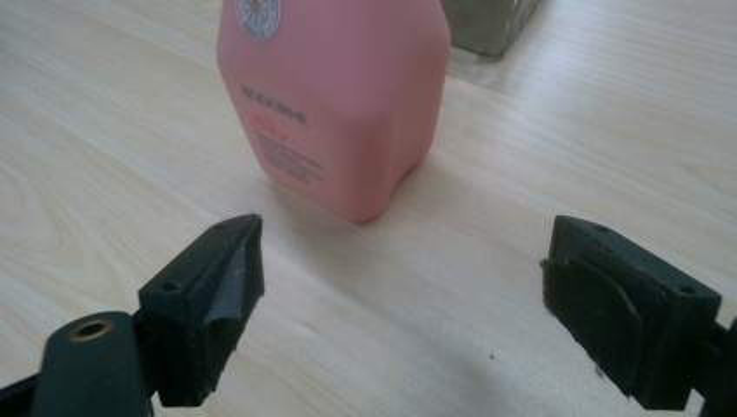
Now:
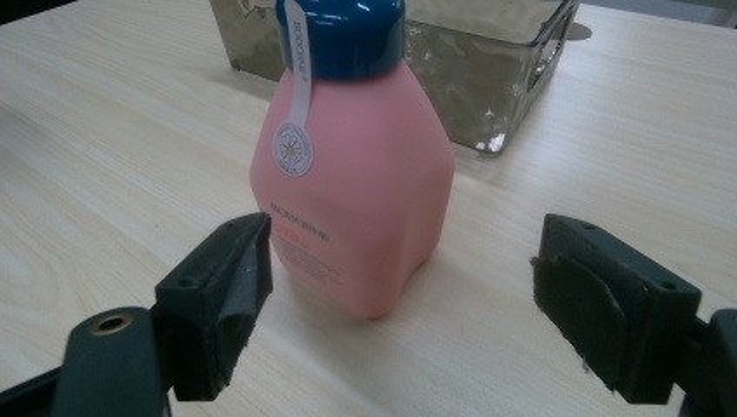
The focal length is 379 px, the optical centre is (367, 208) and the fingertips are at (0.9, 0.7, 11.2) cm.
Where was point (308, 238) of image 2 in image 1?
[285, 126]
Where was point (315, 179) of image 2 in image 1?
[286, 44]
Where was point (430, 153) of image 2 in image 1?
[421, 21]
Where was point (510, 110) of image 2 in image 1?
[512, 7]
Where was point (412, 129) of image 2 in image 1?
out of view
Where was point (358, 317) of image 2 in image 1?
[345, 220]
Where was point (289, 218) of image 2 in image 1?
[262, 101]
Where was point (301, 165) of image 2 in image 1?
[269, 25]
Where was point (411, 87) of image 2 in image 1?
out of view
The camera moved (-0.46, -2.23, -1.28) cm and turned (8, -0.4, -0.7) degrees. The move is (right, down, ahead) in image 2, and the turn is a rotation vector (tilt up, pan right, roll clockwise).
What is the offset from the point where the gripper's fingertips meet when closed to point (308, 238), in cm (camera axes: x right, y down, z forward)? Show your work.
Same point in image 1: (285, 126)
Lens distortion: small
With the camera's turn undone = (285, 126) rotated by (-8, 0.4, 0.7) degrees = (290, 179)
Parallax in y = 179 - 238 = -59 px
Pixels from centre = 179 - 208 = -29 px
Depth = (focal length · move down - pixels from centre · move ahead) / parallax = (379 · (-2.23) - (-29) · (-1.28)) / (-59) = (-845.17 - 37.12) / (-59) = -882.29 / (-59) = 15.0 cm
Right of the camera = (x - centre x) · depth / focal length = (308 - 367) · 15.0 / 379 = -2.3 cm
Down from the camera = (y - centre y) · depth / focal length = (238 - 208) · 15.0 / 379 = 1.2 cm
From the fingertips = (right, down, depth) - fingertips = (-2.3, 1.2, 15.0) - (0.9, 0.7, 11.2) = (-3.2, 0.5, 3.8) cm
Between the fingers? no
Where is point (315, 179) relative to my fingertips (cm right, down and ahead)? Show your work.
Same point in image 1: (286, 44)
Lens distortion: small
With the camera's turn undone = (286, 44) rotated by (-8, 0.4, 0.7) degrees = (294, 103)
Parallax in y = 103 - 179 = -76 px
Pixels from centre = 103 - 208 = -105 px
Depth = (focal length · move down - pixels from centre · move ahead) / parallax = (379 · (-2.23) - (-105) · (-1.28)) / (-76) = (-845.17 - 134.4) / (-76) = -979.57 / (-76) = 12.9 cm
Right of the camera = (x - centre x) · depth / focal length = (315 - 367) · 12.9 / 379 = -1.8 cm
Down from the camera = (y - centre y) · depth / focal length = (179 - 208) · 12.9 / 379 = -1.0 cm
From the fingertips = (right, down, depth) - fingertips = (-1.8, -1.0, 12.9) - (0.9, 0.7, 11.2) = (-2.7, -1.7, 1.7) cm
Between the fingers? no
